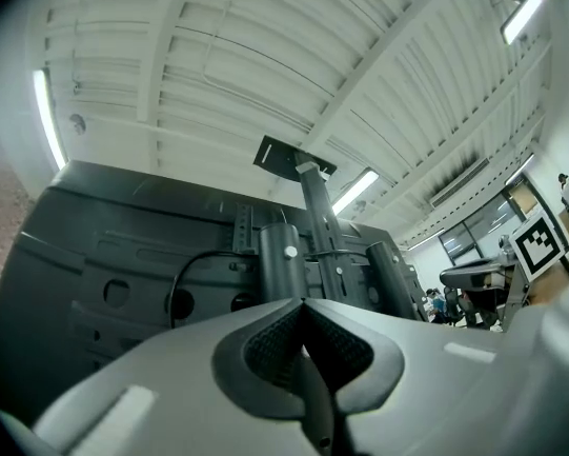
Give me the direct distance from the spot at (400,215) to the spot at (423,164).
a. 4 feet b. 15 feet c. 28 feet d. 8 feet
a. 4 feet
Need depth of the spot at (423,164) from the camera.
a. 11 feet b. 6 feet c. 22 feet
b. 6 feet
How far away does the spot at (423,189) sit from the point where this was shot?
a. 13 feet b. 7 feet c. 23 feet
b. 7 feet
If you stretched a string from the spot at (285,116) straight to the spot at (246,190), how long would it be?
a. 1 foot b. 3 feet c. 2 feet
b. 3 feet
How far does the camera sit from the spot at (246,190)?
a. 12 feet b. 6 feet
b. 6 feet
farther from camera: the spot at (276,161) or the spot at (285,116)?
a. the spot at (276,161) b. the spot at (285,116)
b. the spot at (285,116)
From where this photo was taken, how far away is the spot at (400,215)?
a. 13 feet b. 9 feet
b. 9 feet
